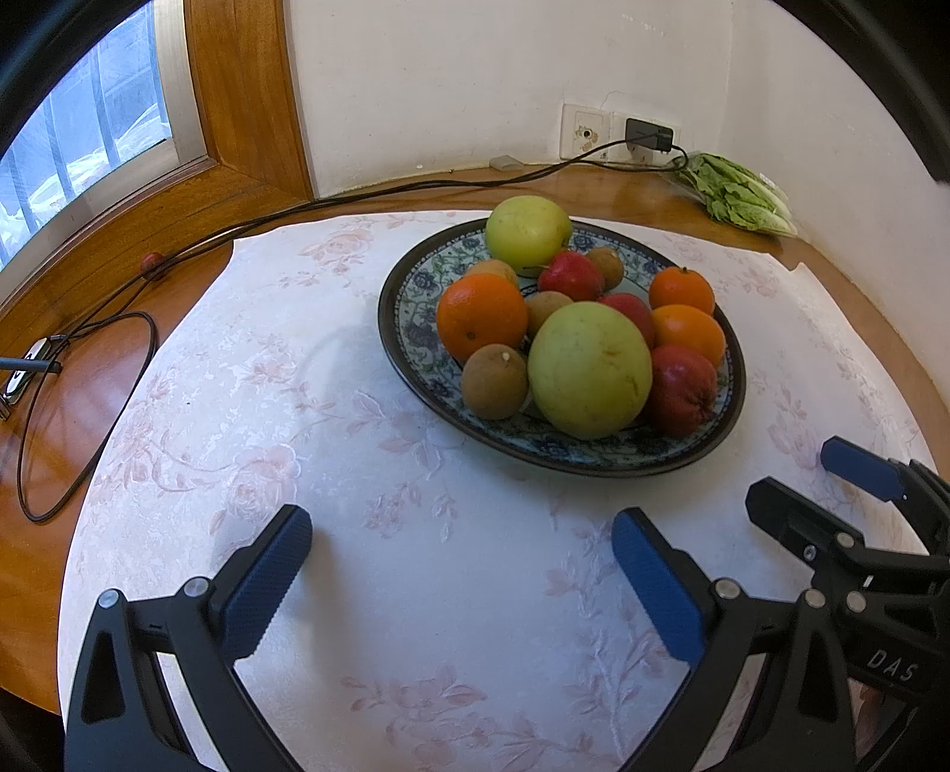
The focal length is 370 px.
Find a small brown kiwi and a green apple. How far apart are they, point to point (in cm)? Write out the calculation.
Small brown kiwi: at (496, 373), depth ≈ 11.6 cm
Green apple: at (588, 360), depth ≈ 9.9 cm
Gap across the image ≈ 2.5 cm
Depth gap = 11.6 − 9.9 = 1.7 cm
Total distance = √(gap across the image² + depth gap²) = √(2.5² + 1.7²) = 3.0 cm
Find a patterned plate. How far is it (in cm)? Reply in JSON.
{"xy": [638, 451], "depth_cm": 11.7}
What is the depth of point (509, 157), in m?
0.39
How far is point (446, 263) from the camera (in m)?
0.19
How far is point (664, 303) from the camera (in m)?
0.15
